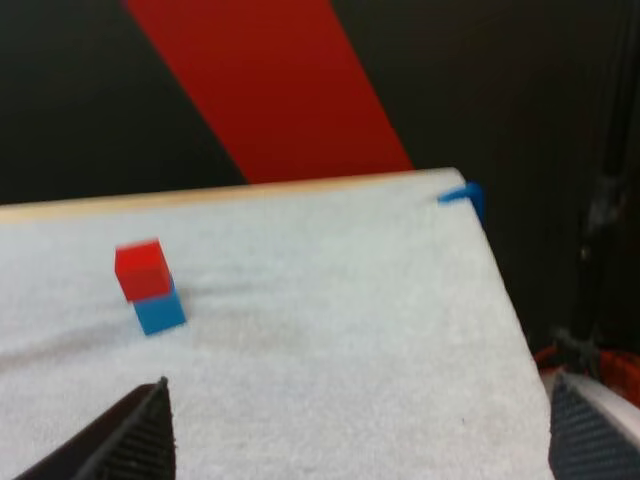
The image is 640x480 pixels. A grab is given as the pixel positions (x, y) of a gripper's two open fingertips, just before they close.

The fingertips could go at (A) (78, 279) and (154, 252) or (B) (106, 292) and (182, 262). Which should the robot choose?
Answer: B

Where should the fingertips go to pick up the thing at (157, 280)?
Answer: [[111, 289], [181, 269]]

